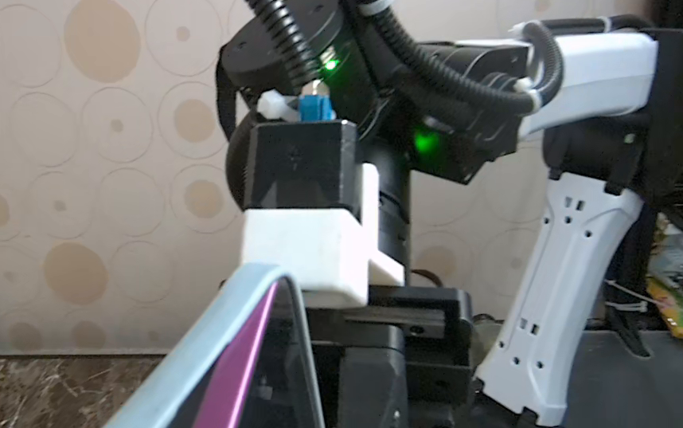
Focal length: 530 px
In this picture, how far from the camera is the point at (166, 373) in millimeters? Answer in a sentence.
By my estimate, the point at (166, 373) is 94 mm from the camera.
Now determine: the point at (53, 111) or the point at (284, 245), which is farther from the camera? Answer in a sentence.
Of the point at (53, 111) and the point at (284, 245), the more distant from the viewpoint is the point at (53, 111).
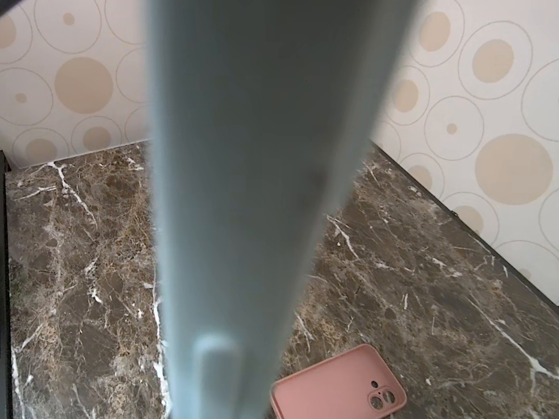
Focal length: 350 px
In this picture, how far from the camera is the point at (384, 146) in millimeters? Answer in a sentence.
By my estimate, the point at (384, 146) is 819 mm from the camera.
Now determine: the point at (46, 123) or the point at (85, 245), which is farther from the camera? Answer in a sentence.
Of the point at (46, 123) and the point at (85, 245), the more distant from the viewpoint is the point at (46, 123).
